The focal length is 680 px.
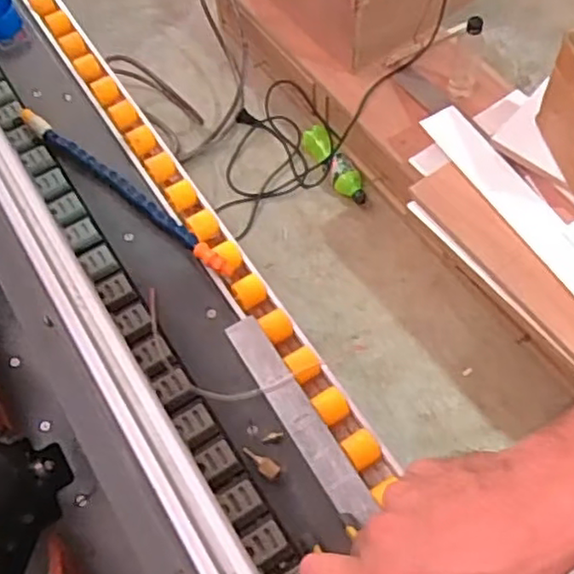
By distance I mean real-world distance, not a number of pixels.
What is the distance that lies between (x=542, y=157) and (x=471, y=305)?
35.5 centimetres

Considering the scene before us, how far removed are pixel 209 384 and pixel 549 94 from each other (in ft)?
3.32

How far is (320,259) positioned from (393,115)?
35.2cm

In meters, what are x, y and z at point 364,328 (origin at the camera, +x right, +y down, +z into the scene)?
(0.166, 0.088, 1.442)

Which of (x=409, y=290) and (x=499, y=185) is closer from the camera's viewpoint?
(x=499, y=185)

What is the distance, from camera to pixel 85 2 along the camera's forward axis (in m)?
1.93

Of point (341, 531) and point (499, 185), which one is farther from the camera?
point (499, 185)

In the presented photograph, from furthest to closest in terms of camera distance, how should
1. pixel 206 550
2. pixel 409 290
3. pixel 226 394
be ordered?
pixel 409 290 → pixel 226 394 → pixel 206 550

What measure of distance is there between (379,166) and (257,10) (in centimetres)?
50.0

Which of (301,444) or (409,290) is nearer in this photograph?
(301,444)

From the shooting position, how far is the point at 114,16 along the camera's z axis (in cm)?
194.2

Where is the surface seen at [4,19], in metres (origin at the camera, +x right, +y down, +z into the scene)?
(-0.328, -0.311, 0.783)

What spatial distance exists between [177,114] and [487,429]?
3.441ft

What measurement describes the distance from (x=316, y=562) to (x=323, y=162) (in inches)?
51.55

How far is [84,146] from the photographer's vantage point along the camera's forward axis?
702 millimetres

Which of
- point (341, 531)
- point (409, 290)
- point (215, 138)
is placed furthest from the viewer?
point (215, 138)

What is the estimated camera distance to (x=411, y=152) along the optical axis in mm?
1442

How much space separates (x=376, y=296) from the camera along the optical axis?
1484 mm

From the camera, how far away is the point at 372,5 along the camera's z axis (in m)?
1.41

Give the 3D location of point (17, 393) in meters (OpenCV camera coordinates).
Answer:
(-0.237, 0.093, 0.596)

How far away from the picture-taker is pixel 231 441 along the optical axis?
56.6cm

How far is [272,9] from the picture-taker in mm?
1596

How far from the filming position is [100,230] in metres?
0.67
